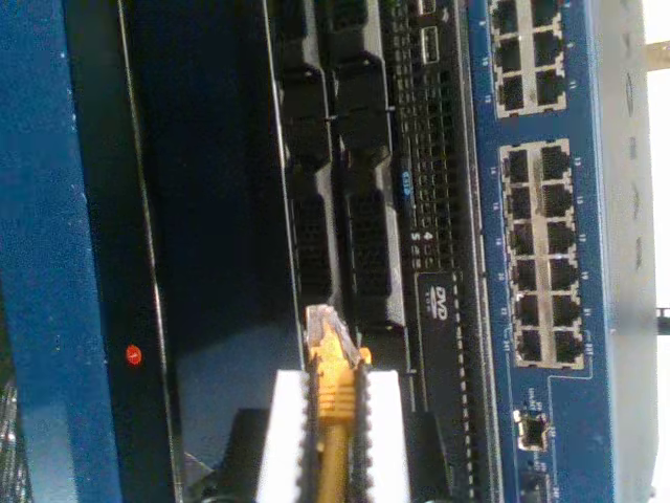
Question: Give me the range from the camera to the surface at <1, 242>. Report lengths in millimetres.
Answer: Roughly 294 millimetres.

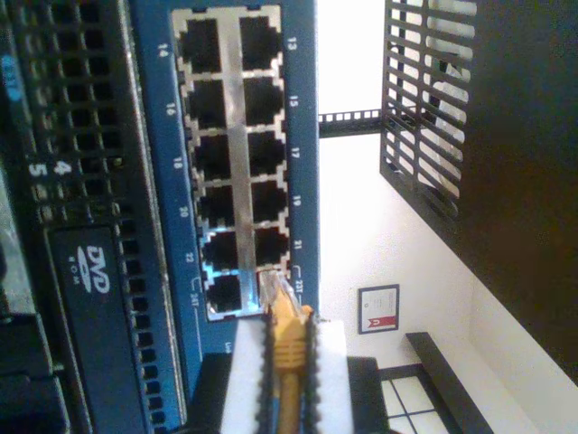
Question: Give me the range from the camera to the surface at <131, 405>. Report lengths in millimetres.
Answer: Roughly 158 millimetres.

